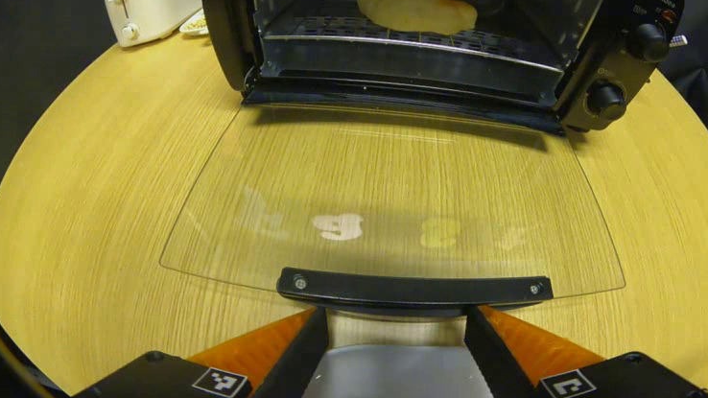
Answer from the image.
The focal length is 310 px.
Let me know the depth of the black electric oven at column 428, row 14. approximately 175 mm
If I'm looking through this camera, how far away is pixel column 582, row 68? approximately 151 mm
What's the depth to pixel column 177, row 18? approximately 332 mm
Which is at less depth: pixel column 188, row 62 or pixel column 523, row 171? pixel column 523, row 171
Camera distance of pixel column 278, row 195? approximately 199 mm
